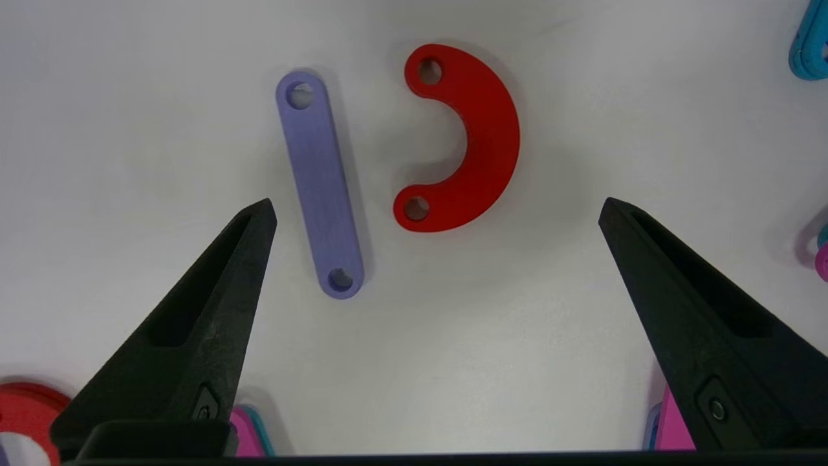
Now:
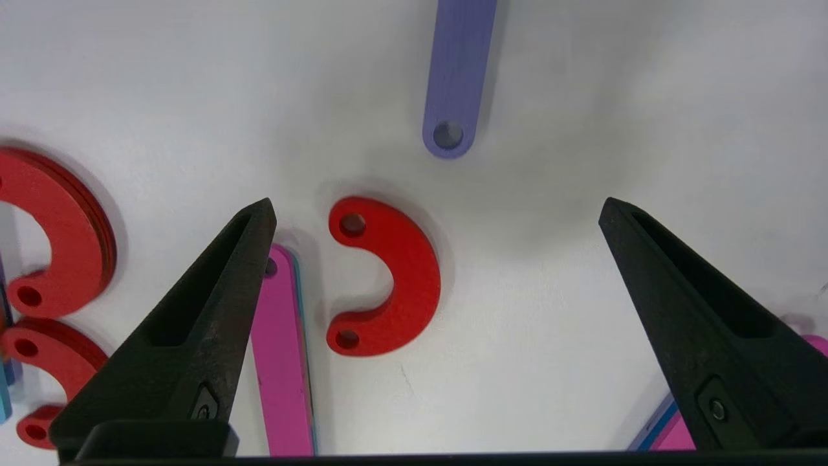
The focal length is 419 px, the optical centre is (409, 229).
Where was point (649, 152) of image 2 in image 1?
[519, 237]
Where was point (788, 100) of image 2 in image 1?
[615, 163]
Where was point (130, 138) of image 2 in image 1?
[99, 347]
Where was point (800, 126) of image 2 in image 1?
[636, 180]
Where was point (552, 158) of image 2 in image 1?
[438, 266]
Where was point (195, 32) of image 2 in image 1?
[129, 252]
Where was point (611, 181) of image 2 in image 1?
[497, 270]
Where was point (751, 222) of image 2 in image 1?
hidden
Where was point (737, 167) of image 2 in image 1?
hidden
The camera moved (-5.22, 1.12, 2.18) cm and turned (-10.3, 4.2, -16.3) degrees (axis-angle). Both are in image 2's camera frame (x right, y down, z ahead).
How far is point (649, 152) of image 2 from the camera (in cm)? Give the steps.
Same point in image 1: (519, 237)
Lens distortion: small
Without the rotation = (519, 237) rotated by (10.3, -4.2, 16.3) degrees = (492, 189)
Parallax in x = 492 - 649 = -157 px
Pixels from centre = 492 - 409 = 83 px
Depth = (focal length · move right - pixels from centre · move ahead) / parallax = (419 · (-5.22) - 83 · 2.18) / (-157) = (-2187.18 - 180.94) / (-157) = -2368.12 / (-157) = 15.1 cm
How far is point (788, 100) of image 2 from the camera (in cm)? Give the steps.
Same point in image 1: (615, 163)
Lens distortion: small
Without the rotation = (615, 163) rotated by (10.3, -4.2, 16.3) degrees = (605, 145)
Parallax in x = 605 - 788 = -183 px
Pixels from centre = 605 - 409 = 196 px
Depth = (focal length · move right - pixels from centre · move ahead) / parallax = (419 · (-5.22) - 196 · 2.18) / (-183) = (-2187.18 - 427.28) / (-183) = -2614.46 / (-183) = 14.3 cm
